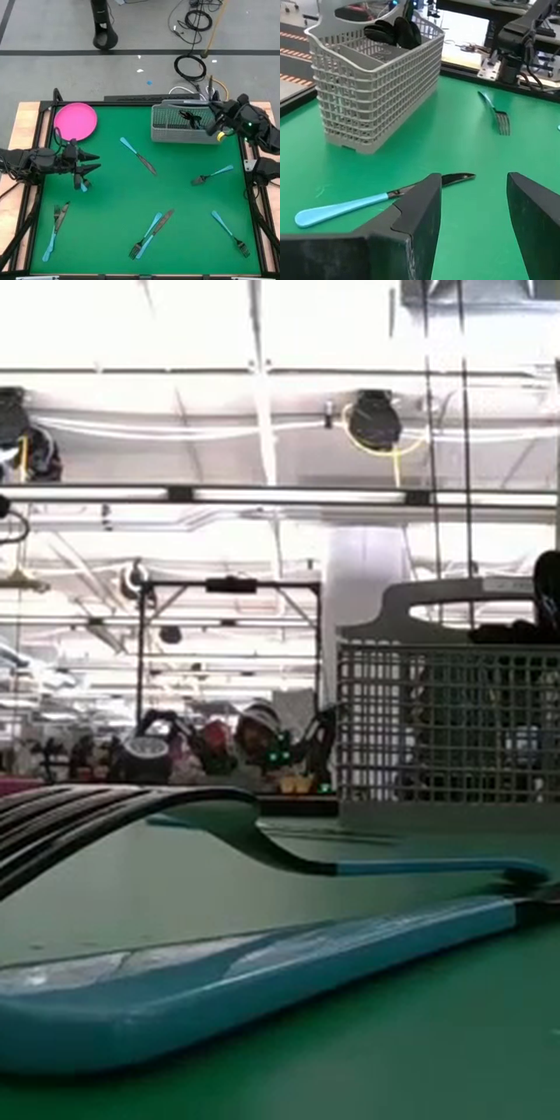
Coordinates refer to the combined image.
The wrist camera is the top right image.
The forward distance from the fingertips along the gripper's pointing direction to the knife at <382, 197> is 179 mm.
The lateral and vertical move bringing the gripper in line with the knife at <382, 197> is 101 mm left and 119 mm down.
